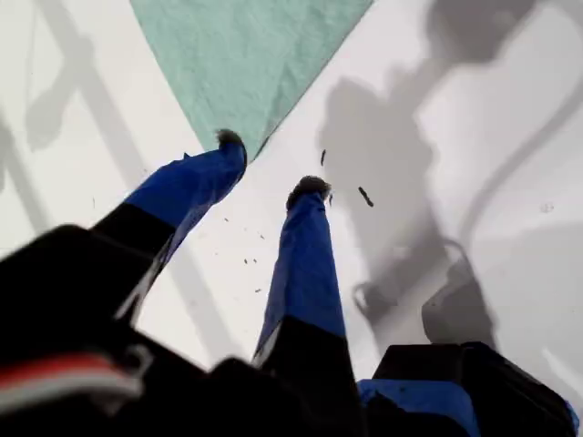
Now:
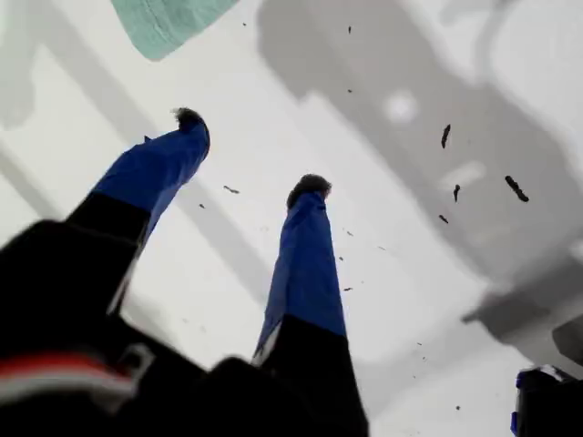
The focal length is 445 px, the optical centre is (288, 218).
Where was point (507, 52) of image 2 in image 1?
[369, 104]
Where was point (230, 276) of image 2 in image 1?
[168, 276]
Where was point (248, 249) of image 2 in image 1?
[187, 249]
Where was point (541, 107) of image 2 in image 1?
[388, 141]
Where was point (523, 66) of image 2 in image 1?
[378, 113]
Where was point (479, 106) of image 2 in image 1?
[354, 137]
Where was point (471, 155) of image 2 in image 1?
[349, 172]
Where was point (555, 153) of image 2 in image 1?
[398, 172]
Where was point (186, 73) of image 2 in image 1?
[172, 102]
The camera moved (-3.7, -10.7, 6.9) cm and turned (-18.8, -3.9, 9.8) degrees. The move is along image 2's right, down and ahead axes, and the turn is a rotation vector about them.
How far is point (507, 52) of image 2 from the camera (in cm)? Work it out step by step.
In image 1: (369, 104)
Lens distortion: small
Without the rotation = (369, 104) rotated by (18.8, 3.9, -9.8) degrees = (378, -94)
Parallax in y = -94 − 52 = -146 px
Pixels from centre = -94 − 218 = -312 px
Depth = (focal length × move down − pixels from centre × move ahead) ÷ parallax = (445 × (-10.7) − (-312) × 6.9) ÷ (-146) = (-4761.5 − (-2152.8)) ÷ (-146) = -2608.7 ÷ (-146) = 17.9 cm
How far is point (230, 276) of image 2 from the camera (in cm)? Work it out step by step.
In image 1: (168, 276)
Lens distortion: small
Without the rotation = (168, 276) rotated by (18.8, 3.9, -9.8) degrees = (199, 146)
Parallax in y = 146 − 276 = -130 px
Pixels from centre = 146 − 218 = -72 px
Depth = (focal length × move down − pixels from centre × move ahead) ÷ parallax = (445 × (-10.7) − (-72) × 6.9) ÷ (-130) = (-4761.5 − (-496.8)) ÷ (-130) = -4264.7 ÷ (-130) = 32.8 cm
